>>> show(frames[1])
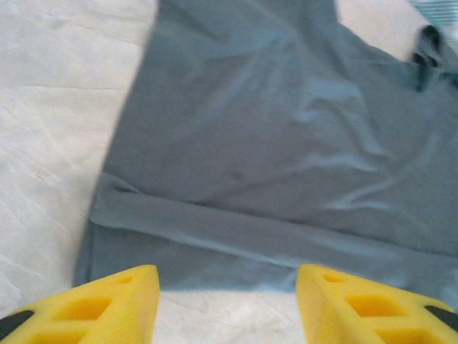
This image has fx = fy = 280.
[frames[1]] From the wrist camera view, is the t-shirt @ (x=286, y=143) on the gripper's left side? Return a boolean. false
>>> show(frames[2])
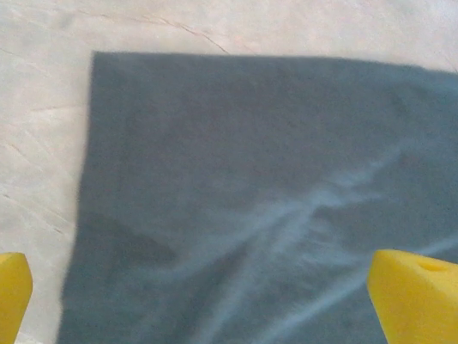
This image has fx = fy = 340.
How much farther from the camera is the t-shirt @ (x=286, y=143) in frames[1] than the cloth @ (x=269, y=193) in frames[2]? 4.2 inches
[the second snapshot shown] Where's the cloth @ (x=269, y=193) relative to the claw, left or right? right
